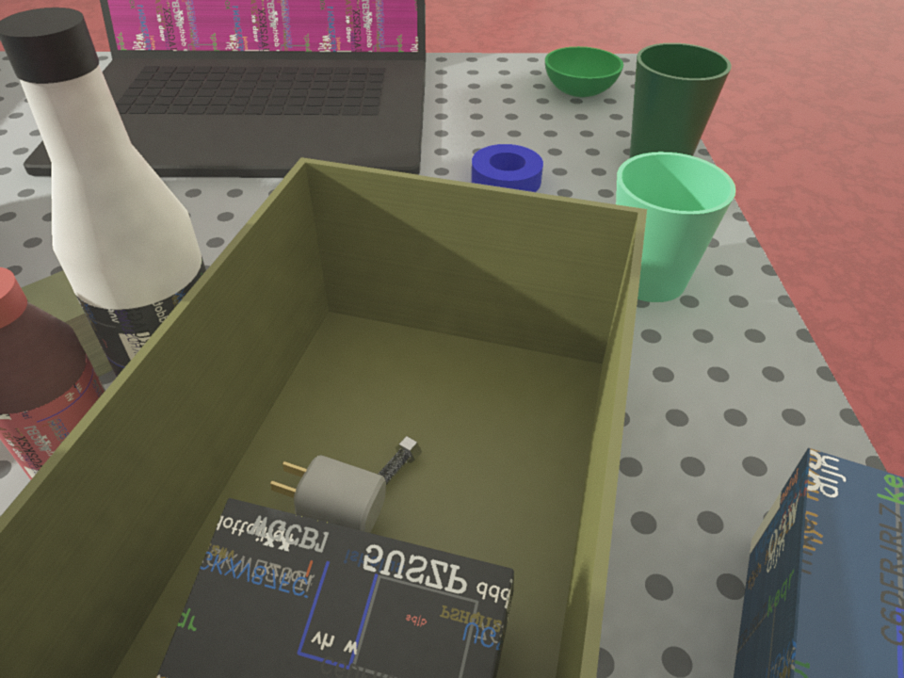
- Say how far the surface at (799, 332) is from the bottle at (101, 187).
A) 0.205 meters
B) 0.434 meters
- B
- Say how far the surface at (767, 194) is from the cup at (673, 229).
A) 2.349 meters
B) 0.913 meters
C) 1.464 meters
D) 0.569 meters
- C
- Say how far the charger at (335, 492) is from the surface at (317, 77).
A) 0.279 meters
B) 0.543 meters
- B
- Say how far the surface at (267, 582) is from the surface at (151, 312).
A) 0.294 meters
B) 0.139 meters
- B
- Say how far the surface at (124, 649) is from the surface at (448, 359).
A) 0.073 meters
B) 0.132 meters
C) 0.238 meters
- C
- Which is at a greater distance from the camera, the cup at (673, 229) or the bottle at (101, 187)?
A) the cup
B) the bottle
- A
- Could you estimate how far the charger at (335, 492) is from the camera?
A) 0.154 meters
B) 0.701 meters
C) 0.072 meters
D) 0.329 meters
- D
